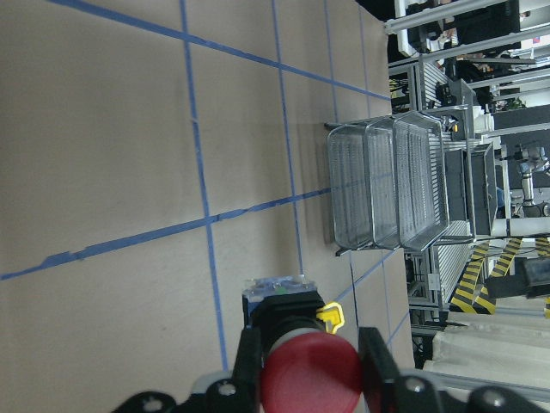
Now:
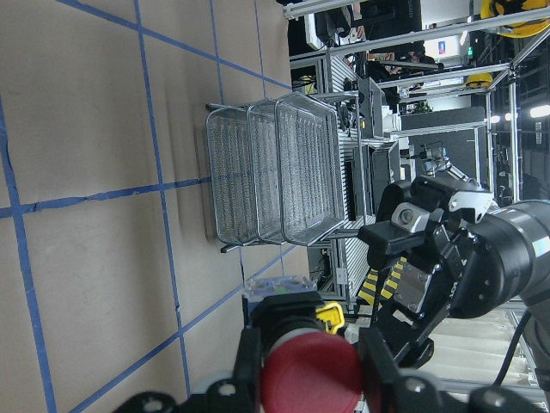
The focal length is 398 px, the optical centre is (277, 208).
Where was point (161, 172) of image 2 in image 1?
[293, 185]
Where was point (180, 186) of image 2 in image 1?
[307, 197]
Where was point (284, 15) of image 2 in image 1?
[385, 30]
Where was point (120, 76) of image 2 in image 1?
[267, 107]
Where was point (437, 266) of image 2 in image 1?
moved
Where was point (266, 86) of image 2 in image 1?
[370, 100]
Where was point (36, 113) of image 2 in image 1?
[218, 144]
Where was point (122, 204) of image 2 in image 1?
[269, 214]
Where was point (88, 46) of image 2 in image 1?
[247, 86]
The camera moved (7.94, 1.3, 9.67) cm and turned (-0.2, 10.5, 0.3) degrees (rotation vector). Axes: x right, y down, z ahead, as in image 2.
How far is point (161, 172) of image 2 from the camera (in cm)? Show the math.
In image 1: (293, 185)
Lens distortion: small
With the camera's turn undone = (293, 185) rotated by (0.2, -10.5, -0.3) degrees = (220, 183)
Parallax in x = 220 - 161 = 59 px
Pixels from centre = 220 - 277 = -57 px
Depth = (focal length × move right - pixels from centre × move ahead) / parallax = (398 × 7.94 - (-57) × 9.67) / 59 = (3160.12 - (-551.19)) / 59 = 3711.31 / 59 = 62.9 cm
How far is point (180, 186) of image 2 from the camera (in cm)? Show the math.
In image 1: (307, 197)
Lens distortion: small
With the camera's turn undone = (307, 197) rotated by (0.2, -10.5, -0.3) degrees = (234, 196)
Parallax in x = 234 - 180 = 54 px
Pixels from centre = 234 - 277 = -43 px
Depth = (focal length × move right - pixels from centre × move ahead) / parallax = (398 × 7.94 - (-43) × 9.67) / 54 = (3160.12 - (-415.81)) / 54 = 3575.93 / 54 = 66.2 cm
